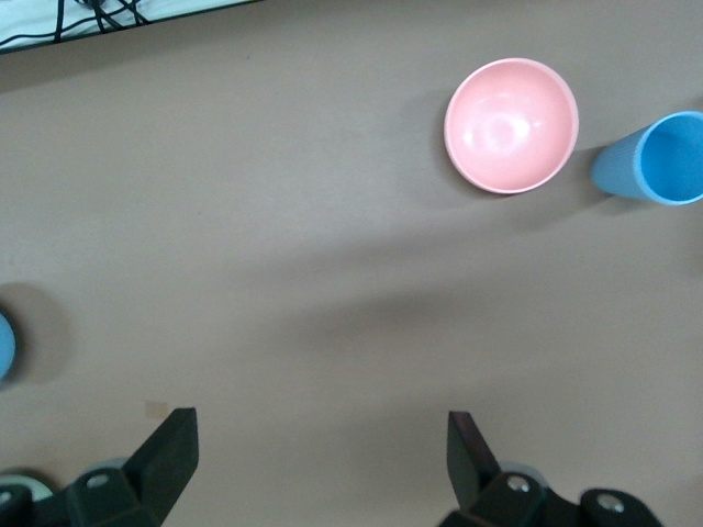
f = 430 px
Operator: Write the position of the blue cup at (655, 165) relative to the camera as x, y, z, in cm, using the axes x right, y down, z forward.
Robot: (33.1, -11.0, 46.4)
